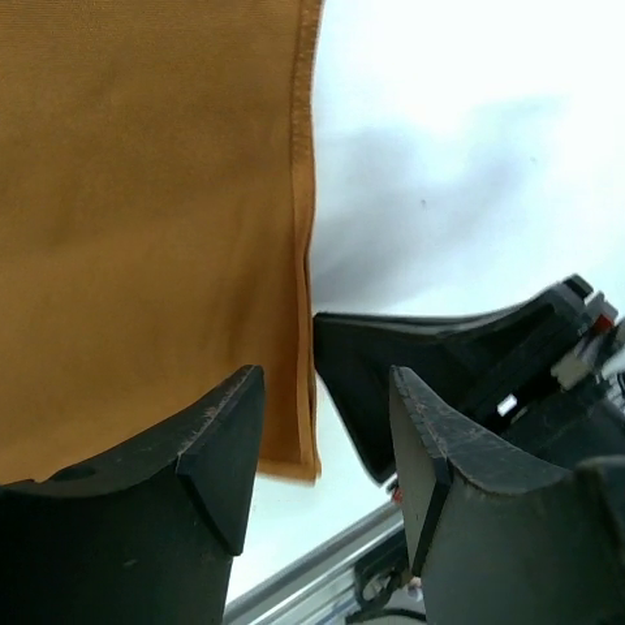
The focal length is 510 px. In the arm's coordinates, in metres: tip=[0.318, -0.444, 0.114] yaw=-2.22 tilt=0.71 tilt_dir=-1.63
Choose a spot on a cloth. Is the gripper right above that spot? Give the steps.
Cloth: pixel (121, 152)
Spot straight below the gripper: (205, 272)
Gap right in the picture ≈ -0.024 m
Gap up in the picture ≈ 0.053 m
Picture right, in the arm's axes = (cos(yaw), sin(yaw)) = (cos(-2.22), sin(-2.22)) = (-0.605, -0.797)
Picture up, in the arm's axes = (-sin(yaw), cos(yaw)) = (0.797, -0.605)
Move = gap right * picture right + gap up * picture up = -0.024 * (-0.605, -0.797) + 0.053 * (0.797, -0.605) = (0.057, -0.013) m
New position = tip + move = (0.318, -0.444) + (0.057, -0.013) = (0.375, -0.457) m
Length of the move = sqrt(0.057^2 + (-0.013)^2) = 0.058 m
Lined up (within 0.02 m)? 0.058 >= 0.02, so no
